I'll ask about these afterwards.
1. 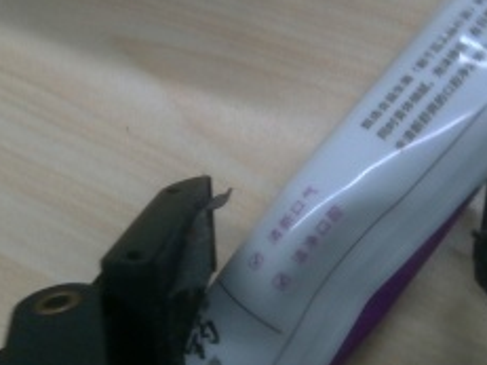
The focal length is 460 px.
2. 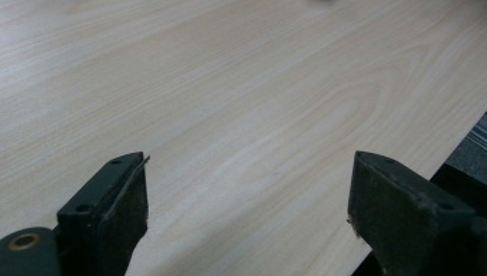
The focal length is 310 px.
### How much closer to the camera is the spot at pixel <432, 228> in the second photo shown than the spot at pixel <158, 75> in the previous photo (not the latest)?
73 mm

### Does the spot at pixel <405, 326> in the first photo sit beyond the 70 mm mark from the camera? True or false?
true

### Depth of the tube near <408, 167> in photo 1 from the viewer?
~89 mm

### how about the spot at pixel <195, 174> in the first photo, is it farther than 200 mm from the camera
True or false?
false

